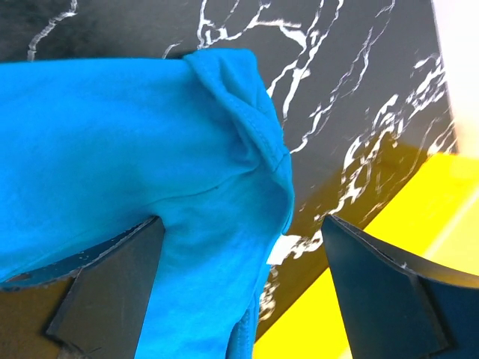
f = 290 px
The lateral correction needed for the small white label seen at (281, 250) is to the right.
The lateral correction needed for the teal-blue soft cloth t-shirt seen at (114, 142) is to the left.
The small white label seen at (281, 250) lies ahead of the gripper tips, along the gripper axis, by 23 mm.
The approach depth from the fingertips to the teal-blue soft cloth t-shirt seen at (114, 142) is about 8 mm.
